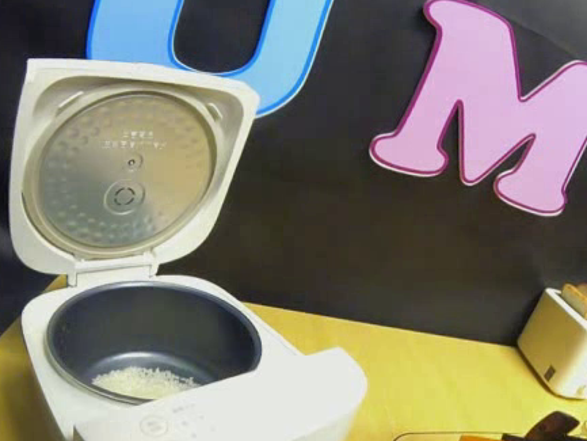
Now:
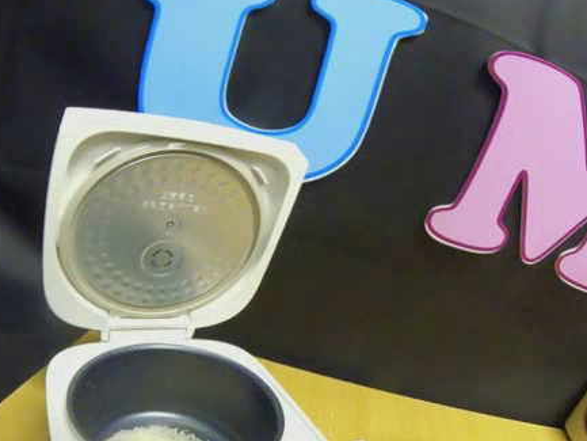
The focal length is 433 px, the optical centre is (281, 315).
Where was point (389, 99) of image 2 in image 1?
[330, 40]
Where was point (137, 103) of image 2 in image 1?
[88, 57]
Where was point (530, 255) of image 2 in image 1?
[470, 177]
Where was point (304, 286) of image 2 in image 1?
[256, 222]
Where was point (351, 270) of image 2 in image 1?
[301, 203]
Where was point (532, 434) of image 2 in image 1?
[487, 353]
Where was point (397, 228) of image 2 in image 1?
[344, 156]
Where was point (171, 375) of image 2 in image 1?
[143, 312]
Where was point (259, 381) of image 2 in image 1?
[229, 307]
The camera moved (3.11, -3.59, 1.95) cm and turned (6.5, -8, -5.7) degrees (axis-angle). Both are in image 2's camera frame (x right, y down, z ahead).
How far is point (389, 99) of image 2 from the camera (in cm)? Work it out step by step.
Same point in image 1: (330, 40)
Lens distortion: too large to triangulate
Estimated depth ≈ 43.5 cm
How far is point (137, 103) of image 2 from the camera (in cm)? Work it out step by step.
Same point in image 1: (88, 57)
Lens distortion: too large to triangulate
Estimated depth ≈ 46.5 cm
